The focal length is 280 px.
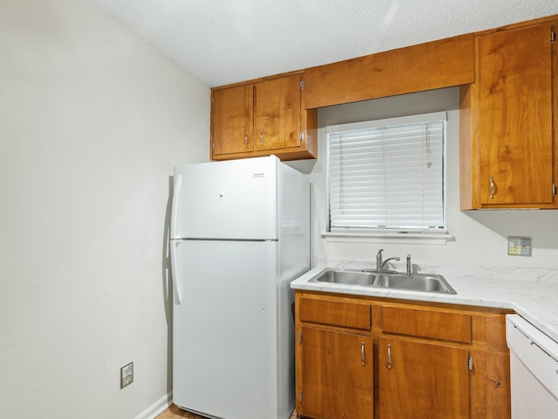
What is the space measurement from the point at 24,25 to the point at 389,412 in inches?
102

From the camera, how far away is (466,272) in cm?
197

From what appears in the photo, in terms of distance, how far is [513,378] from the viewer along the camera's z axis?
1.30 meters

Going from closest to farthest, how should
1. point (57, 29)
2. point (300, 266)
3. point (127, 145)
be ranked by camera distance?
point (57, 29) → point (127, 145) → point (300, 266)

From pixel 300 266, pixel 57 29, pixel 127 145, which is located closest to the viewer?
pixel 57 29

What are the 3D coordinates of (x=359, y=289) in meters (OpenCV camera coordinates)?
(0.46, 0.46, 1.63)

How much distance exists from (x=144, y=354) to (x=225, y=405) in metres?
0.60

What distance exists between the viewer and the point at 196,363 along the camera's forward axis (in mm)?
1846

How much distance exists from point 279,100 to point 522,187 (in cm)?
167

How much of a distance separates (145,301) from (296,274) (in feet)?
3.29

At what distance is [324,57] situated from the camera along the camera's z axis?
2.00 metres

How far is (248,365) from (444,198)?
1755 millimetres

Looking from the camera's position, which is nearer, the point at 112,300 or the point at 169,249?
the point at 112,300

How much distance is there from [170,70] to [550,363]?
8.28 ft

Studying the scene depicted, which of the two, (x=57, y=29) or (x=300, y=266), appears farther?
(x=300, y=266)

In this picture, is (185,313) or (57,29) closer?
(57,29)

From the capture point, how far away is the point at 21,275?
4.00 feet

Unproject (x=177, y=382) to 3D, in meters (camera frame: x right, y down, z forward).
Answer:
(-0.68, 1.14, 1.90)

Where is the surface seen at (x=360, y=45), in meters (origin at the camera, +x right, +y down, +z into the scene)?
(0.53, -1.07, 1.86)

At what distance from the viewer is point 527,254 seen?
6.07 feet

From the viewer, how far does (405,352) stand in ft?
5.08

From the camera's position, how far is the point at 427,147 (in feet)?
6.90

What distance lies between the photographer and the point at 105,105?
1579mm
